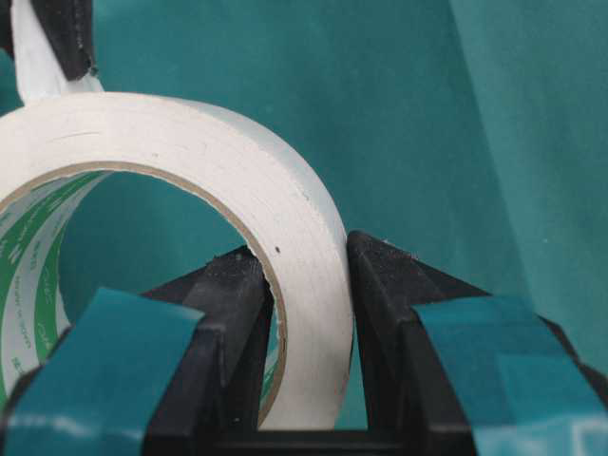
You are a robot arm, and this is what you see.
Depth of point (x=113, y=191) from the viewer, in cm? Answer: Maybe 29.3 cm.
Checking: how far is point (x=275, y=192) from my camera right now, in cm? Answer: About 12.2 cm from the camera.
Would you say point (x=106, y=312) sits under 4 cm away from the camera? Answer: no
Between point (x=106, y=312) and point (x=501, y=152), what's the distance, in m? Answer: Roughly 0.228 m.
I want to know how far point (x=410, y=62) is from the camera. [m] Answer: I'd say 0.274 m.
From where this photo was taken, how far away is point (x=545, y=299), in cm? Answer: It's 27.6 cm away.
